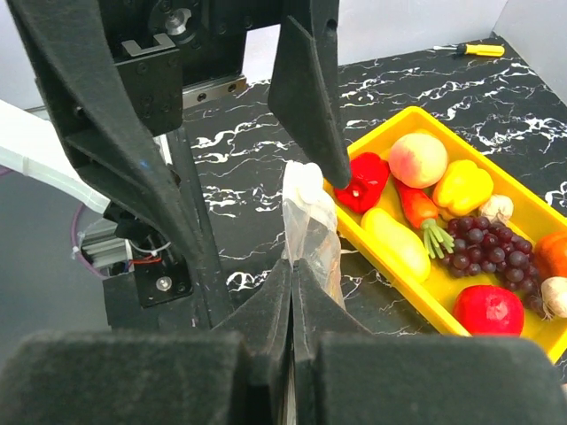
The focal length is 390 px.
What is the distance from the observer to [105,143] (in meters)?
0.16

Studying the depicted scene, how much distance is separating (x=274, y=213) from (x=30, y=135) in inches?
12.45

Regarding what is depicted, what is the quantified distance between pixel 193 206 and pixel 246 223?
87mm

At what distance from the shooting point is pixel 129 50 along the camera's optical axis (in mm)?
166

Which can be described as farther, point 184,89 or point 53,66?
point 184,89

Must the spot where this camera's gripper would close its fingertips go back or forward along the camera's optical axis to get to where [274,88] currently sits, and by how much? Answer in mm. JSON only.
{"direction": "forward", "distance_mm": 73}

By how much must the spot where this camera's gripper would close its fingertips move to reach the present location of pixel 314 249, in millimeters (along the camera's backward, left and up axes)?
(-3, -9, 6)

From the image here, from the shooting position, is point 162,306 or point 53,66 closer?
point 53,66

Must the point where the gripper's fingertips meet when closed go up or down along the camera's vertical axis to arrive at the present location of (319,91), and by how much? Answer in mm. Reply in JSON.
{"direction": "up", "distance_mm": 81}

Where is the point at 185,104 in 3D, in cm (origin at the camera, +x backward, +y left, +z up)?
(-20.8, 5.2, 5.8)

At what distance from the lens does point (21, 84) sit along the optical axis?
646 mm

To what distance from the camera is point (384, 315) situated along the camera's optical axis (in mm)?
503

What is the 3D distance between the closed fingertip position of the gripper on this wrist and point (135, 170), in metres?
0.07

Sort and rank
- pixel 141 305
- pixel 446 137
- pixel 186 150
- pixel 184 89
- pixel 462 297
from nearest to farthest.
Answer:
pixel 184 89 < pixel 462 297 < pixel 141 305 < pixel 446 137 < pixel 186 150

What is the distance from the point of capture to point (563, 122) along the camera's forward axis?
2.277 ft

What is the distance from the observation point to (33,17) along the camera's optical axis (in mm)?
116

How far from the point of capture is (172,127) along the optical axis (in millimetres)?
206

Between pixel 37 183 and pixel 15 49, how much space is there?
20.8 centimetres

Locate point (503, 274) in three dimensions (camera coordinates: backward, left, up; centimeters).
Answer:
(-51.4, -30.3, -8.6)

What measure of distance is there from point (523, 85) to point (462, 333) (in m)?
0.57

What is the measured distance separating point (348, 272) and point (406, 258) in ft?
0.28

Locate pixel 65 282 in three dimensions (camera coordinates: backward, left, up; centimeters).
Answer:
(-52.0, 29.2, -9.4)

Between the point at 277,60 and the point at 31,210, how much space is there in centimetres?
52.9

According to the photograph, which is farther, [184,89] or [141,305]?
[141,305]

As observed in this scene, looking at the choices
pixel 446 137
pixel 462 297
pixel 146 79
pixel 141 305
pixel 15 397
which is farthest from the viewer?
pixel 446 137

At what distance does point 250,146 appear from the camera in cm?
64.7

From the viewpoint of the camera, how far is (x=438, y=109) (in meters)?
0.70
